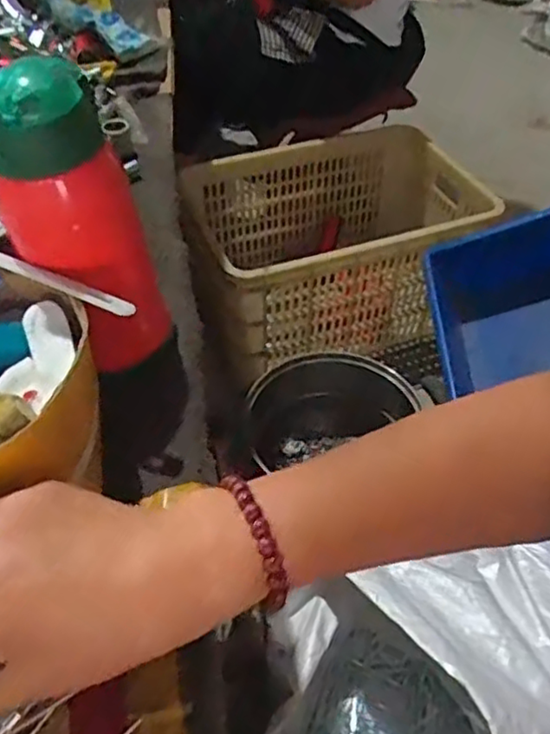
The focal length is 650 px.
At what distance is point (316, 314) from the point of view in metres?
1.235

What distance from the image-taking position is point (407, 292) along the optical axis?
1.310m

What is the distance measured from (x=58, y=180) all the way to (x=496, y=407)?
26.9 cm

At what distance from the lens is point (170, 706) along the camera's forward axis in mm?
318

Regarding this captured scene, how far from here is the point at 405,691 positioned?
88.7 centimetres

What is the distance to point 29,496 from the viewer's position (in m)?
0.292

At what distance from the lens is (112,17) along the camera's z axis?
942mm

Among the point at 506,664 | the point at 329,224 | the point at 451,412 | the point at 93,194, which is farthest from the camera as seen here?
the point at 329,224

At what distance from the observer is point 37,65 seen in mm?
345

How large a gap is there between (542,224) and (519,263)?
0.138m

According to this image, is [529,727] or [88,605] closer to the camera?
[88,605]

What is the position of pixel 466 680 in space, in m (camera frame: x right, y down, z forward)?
(0.179, 0.292, 0.617)

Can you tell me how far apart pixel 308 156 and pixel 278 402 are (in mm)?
648

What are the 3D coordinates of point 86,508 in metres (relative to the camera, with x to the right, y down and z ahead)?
(-0.083, 0.062, 0.292)

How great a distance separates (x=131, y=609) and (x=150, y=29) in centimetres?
93.5

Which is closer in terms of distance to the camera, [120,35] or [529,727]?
[529,727]

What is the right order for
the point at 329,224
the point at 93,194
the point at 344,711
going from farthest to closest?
the point at 329,224, the point at 344,711, the point at 93,194

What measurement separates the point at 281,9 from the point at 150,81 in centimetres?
67.6

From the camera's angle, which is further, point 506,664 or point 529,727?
point 506,664

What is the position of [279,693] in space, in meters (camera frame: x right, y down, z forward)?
(0.006, 0.384, 0.785)

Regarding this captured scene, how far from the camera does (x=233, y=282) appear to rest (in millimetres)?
1112

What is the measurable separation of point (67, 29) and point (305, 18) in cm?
65.3

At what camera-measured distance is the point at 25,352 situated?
381 millimetres
